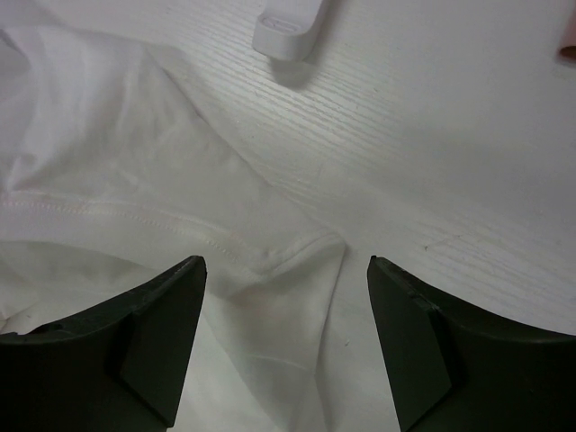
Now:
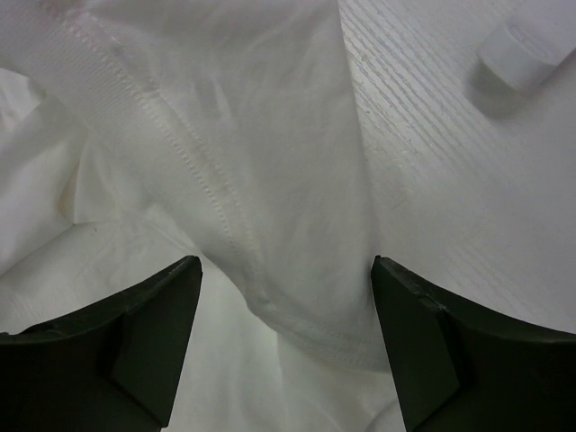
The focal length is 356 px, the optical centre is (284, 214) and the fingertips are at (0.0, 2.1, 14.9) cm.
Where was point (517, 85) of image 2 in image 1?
[287, 57]
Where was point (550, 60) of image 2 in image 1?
[300, 31]
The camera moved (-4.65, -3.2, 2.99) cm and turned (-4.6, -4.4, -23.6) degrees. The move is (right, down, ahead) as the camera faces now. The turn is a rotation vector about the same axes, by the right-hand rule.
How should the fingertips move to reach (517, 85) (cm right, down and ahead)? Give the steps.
Same point in image 1: (287, 57)
Lens distortion: small
Corrected for the turn = (287, 57) rotated by (4.6, 4.4, 23.6) degrees = (386, 41)
Disparity in x = 386 − 517 = -131 px
Pixels from centre = 386 − 284 = 102 px
Depth = (focal length × move right − pixels from centre × move ahead) ÷ disparity = (356 × (-4.65) − 102 × 2.99) ÷ (-131) = (-1655.4 − 304.98) ÷ (-131) = -1960.38 ÷ (-131) = 15.0 cm
Right of the camera ≈ 10.0 cm
Down from the camera ≈ -5.5 cm
From the fingertips = (right, down, depth) − fingertips = (10.0, -5.5, 15.0) − (0.0, 2.1, 14.9) = (10.0, -7.6, 0.1) cm
Between the fingers? no
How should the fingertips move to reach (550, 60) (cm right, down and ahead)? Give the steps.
Same point in image 1: (300, 31)
Lens distortion: small
Corrected for the turn = (300, 31) rotated by (4.6, 4.4, 23.6) degrees = (411, 20)
Disparity in x = 411 − 550 = -139 px
Pixels from centre = 411 − 284 = 127 px
Depth = (focal length × move right − pixels from centre × move ahead) ÷ disparity = (356 × (-4.65) − 127 × 2.99) ÷ (-139) = (-1655.4 − 379.73) ÷ (-139) = -2035.13 ÷ (-139) = 14.6 cm
Right of the camera ≈ 11.0 cm
Down from the camera ≈ -6.5 cm
From the fingertips = (right, down, depth) − fingertips = (11.0, -6.5, 14.6) − (0.0, 2.1, 14.9) = (11.0, -8.6, -0.3) cm
Between the fingers? no
